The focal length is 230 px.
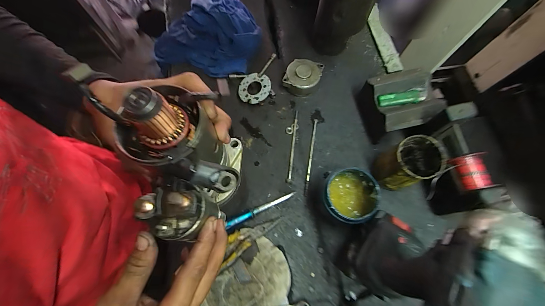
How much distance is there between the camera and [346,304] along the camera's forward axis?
411mm

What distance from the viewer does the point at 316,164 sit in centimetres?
49.3

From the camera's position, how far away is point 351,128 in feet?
1.707

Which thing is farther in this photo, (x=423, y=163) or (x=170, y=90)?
(x=423, y=163)

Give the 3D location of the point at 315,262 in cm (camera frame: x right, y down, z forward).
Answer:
(8.1, 20.5, 43.7)

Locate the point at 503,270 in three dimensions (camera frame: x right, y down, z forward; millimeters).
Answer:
(163, 83, 164)

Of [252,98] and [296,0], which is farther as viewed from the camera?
[296,0]

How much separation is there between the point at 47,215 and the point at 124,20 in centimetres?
197.1

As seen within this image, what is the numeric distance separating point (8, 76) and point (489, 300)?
19.54 inches

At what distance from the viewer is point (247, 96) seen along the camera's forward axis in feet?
1.738

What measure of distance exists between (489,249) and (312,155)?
13.39 inches

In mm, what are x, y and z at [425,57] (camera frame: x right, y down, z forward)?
(404, -252, 616)

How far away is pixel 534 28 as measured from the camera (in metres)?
0.653

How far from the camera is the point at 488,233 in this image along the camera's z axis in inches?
7.11

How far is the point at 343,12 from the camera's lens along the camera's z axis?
1.223 ft

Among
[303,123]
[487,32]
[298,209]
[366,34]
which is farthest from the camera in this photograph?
[487,32]

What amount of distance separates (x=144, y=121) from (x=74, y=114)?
490 mm

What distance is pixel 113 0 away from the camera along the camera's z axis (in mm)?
1950

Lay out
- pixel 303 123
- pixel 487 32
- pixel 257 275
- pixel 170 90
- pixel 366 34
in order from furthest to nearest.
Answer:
pixel 487 32 → pixel 366 34 → pixel 303 123 → pixel 257 275 → pixel 170 90

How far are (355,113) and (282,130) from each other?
17.6 cm

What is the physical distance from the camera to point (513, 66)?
0.723m

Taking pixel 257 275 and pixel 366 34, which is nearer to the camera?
pixel 257 275

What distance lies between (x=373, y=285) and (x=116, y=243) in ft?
1.441
